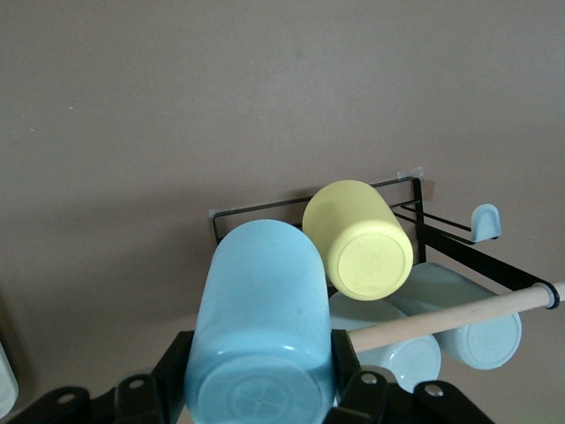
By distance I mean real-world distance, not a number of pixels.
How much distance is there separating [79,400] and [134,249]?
0.866ft

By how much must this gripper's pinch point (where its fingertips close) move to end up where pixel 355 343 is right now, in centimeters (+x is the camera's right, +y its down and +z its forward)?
(5.4, 1.8, 5.0)

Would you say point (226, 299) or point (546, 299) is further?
point (546, 299)

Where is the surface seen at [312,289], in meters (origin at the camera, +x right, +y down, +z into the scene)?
(0.013, 0.033, 0.156)

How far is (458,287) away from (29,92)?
407mm

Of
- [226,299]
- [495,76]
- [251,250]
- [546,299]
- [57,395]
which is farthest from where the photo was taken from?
[495,76]

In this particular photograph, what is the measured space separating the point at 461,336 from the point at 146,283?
298mm

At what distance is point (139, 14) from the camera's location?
30.7cm

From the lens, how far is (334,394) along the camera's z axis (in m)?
0.128

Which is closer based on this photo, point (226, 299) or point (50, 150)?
point (226, 299)

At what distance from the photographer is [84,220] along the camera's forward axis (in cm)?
33.7

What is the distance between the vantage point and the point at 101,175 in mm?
331

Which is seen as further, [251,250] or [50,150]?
[50,150]

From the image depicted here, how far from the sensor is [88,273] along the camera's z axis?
0.349 metres

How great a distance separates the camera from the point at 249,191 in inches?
14.14

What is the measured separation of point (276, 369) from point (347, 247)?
111mm

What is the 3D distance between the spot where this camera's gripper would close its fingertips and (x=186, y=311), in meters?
0.237

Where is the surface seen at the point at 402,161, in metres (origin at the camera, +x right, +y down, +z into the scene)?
(0.130, -0.061, 0.381)

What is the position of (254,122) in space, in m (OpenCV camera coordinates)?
(-0.031, -0.094, 0.344)

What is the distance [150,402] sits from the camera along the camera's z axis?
0.100 metres

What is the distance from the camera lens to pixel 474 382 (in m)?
0.472

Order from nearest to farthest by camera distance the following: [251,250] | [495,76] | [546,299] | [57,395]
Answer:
[57,395], [251,250], [546,299], [495,76]

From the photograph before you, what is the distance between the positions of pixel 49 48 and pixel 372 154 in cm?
32.3

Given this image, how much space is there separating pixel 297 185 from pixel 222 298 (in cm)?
23.6

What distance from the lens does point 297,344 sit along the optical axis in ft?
0.397

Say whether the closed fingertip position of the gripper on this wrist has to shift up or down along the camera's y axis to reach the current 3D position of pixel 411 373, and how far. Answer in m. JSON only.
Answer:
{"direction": "down", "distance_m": 0.051}

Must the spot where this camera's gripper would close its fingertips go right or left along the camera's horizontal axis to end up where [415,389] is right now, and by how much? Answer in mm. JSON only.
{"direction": "right", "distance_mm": 52}
